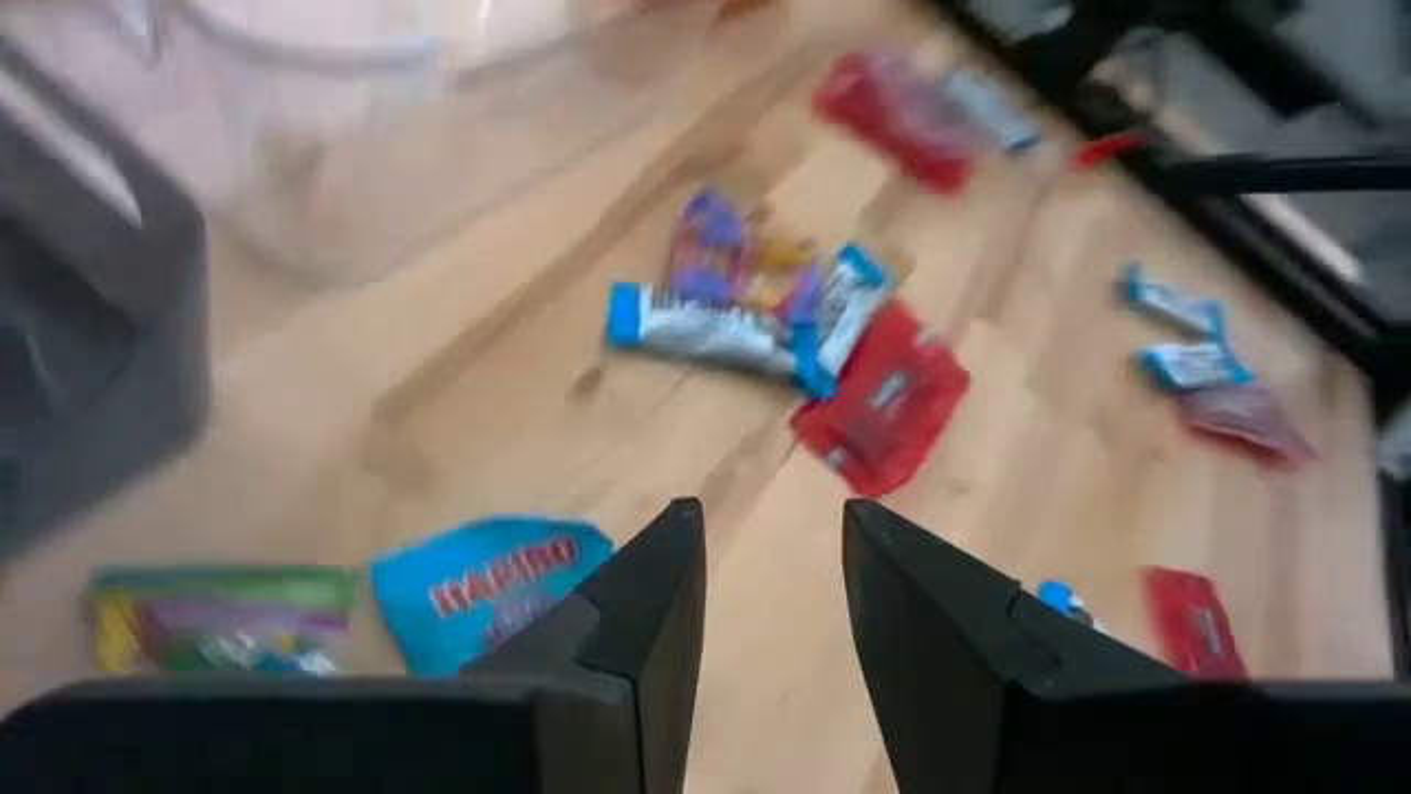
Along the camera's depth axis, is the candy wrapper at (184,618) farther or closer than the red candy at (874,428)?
closer

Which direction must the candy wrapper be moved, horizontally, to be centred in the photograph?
right

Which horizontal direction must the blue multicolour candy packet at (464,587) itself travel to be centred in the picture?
right

